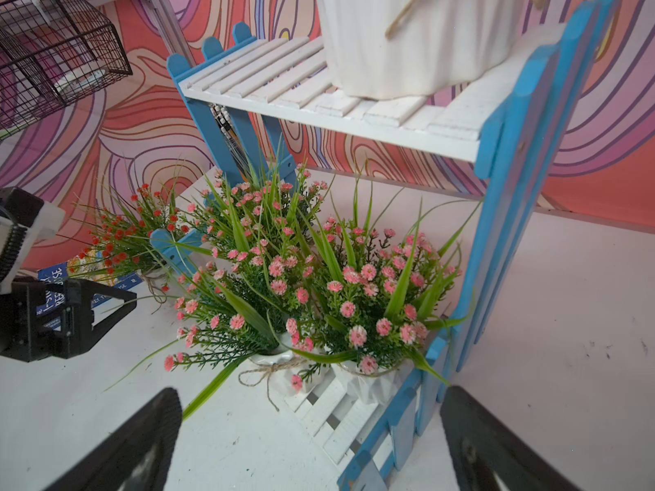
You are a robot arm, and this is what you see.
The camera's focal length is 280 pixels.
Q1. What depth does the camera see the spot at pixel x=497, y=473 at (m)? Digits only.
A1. 0.074

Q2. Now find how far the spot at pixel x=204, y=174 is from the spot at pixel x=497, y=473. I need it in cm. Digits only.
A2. 79.6

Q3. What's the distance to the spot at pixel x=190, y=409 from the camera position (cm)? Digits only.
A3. 20.6

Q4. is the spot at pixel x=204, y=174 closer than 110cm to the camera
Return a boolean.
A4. true

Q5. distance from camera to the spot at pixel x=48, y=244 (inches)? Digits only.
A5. 21.3

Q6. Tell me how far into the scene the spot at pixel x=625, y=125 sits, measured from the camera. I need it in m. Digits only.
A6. 0.351

